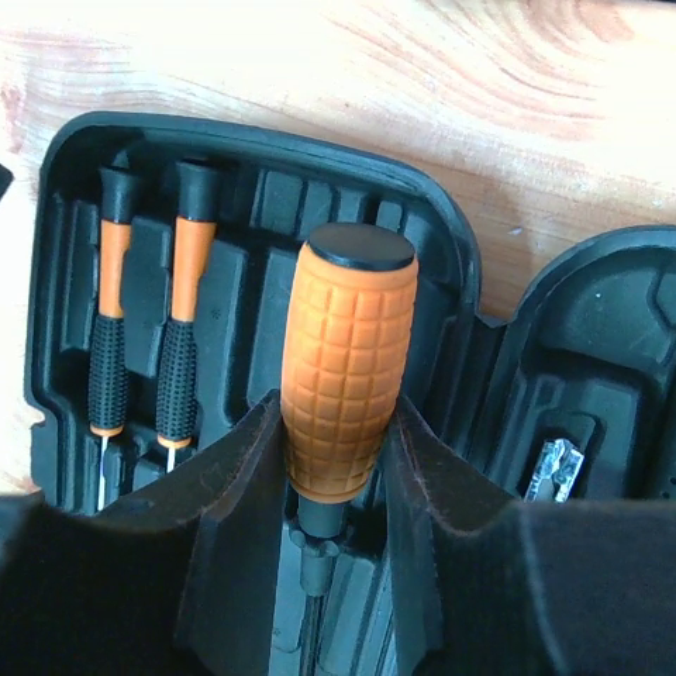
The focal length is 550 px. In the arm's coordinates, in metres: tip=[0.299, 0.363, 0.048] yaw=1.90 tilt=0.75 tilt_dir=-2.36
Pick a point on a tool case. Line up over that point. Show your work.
Tool case: pixel (658, 348)
Where the gripper would land: (379, 375)
Offset right in the image ≈ 0.079 m
Offset up in the image ≈ 0.017 m
Image right, in the arm's axes = (cos(yaw), sin(yaw)) = (cos(1.90), sin(1.90)) = (-0.323, 0.946)
Image up, in the arm's axes = (-sin(yaw), cos(yaw)) = (-0.946, -0.323)
Move = offset right · image right + offset up · image up = 0.079 · (-0.323, 0.946) + 0.017 · (-0.946, -0.323) = (-0.042, 0.069) m
Goal = tip + move = (0.299, 0.363) + (-0.042, 0.069) = (0.257, 0.432) m
Distance to move = √((-0.042)² + 0.069²) = 0.081 m
Lined up before moving (within 0.02 m)? 0.081 ≥ 0.02, so no
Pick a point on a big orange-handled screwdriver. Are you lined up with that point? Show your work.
Big orange-handled screwdriver: pixel (355, 275)
Where the gripper would land: (379, 375)
Offset right in the image ≈ 0.021 m (as if seen from straight overhead; perspective puts the point's pixel left of the landing spot)
Offset up in the image ≈ 0.039 m
Image right, in the arm's axes = (cos(yaw), sin(yaw)) = (cos(1.90), sin(1.90)) = (-0.323, 0.946)
Image up, in the arm's axes = (-sin(yaw), cos(yaw)) = (-0.946, -0.323)
Move = offset right · image right + offset up · image up = 0.021 · (-0.323, 0.946) + 0.039 · (-0.946, -0.323) = (-0.044, 0.007) m
Goal = tip + move = (0.299, 0.363) + (-0.044, 0.007) = (0.255, 0.370) m
Distance to move = √((-0.044)² + 0.007²) = 0.045 m
Lined up (within 0.02 m)? 0.045 ≥ 0.02, so no
